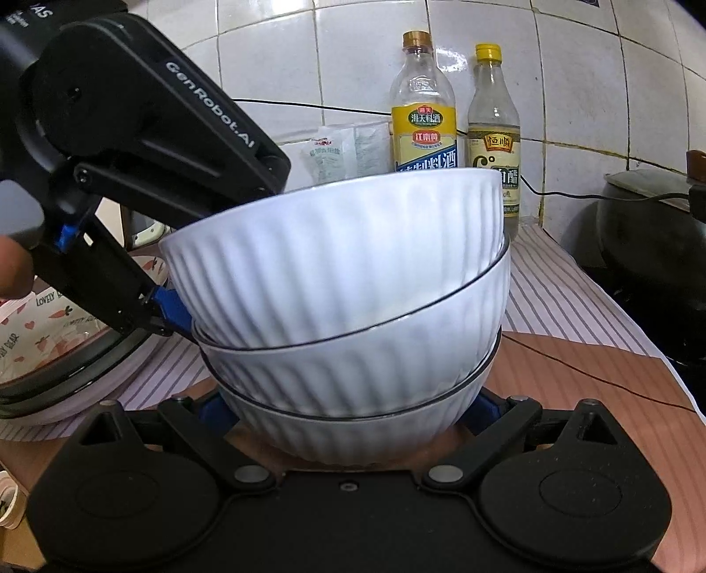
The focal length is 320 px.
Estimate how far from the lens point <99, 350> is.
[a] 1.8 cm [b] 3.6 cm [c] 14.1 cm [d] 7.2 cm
[c] 14.1 cm
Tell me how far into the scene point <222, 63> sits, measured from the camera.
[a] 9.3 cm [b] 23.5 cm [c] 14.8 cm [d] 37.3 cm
[d] 37.3 cm
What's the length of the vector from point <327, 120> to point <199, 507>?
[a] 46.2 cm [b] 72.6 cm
[a] 46.2 cm
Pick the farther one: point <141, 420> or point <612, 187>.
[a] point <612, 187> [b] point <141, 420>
[a] point <612, 187>
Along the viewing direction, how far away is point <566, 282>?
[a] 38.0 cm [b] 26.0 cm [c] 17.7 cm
[b] 26.0 cm
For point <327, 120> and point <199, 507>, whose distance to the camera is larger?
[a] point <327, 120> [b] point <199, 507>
[a] point <327, 120>
